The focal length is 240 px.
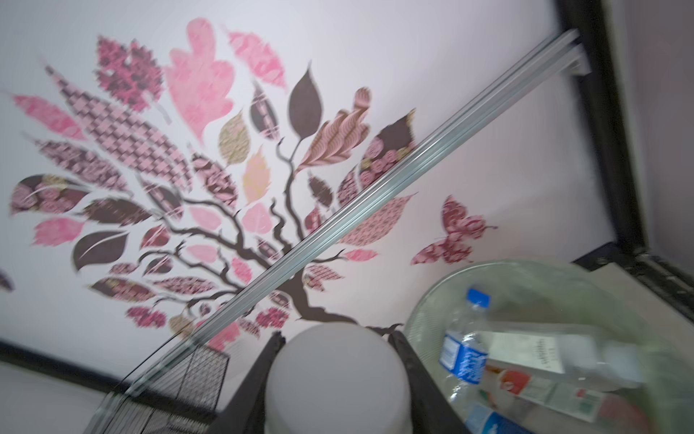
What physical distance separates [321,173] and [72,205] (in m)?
0.422

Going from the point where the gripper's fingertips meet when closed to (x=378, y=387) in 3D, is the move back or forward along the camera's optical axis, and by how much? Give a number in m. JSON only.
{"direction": "back", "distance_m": 0.027}

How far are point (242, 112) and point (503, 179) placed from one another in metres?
0.462

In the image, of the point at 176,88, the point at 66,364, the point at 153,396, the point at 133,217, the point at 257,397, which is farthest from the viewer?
the point at 153,396

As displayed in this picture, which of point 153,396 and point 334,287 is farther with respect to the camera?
point 153,396

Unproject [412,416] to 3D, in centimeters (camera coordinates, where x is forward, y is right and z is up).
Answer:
(6.8, 2.1, -5.5)

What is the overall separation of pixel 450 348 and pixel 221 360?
20.46 inches

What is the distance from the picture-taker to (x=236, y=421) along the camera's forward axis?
0.190ft

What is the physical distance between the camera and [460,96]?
35.9cm

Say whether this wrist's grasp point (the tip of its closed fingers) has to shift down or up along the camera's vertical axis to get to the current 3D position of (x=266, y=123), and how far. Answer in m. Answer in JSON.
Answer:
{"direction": "up", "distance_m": 0.165}

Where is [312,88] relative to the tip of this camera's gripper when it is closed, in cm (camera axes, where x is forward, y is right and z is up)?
(24.6, -3.3, 20.4)

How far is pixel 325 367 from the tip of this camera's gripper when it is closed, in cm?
2.3

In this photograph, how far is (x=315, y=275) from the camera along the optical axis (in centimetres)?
54.7

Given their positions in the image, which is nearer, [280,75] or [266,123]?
[280,75]

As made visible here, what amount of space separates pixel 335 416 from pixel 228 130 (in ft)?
1.228

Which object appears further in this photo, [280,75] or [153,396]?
[153,396]

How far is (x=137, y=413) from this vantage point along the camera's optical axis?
2.228ft

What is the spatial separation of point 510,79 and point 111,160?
586 millimetres

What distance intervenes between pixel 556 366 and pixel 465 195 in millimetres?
267

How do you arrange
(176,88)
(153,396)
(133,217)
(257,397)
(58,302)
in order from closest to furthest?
(257,397)
(176,88)
(133,217)
(58,302)
(153,396)

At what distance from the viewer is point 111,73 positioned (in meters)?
0.315

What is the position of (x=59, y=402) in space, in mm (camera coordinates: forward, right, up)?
(603, -688, -458)

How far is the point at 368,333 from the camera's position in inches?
3.19

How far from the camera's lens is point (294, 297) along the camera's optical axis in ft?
1.905

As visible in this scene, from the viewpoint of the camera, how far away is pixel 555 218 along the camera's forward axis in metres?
0.495

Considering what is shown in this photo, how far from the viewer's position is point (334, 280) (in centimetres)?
56.1

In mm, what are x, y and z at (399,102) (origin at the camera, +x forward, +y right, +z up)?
(358, 92, 143)
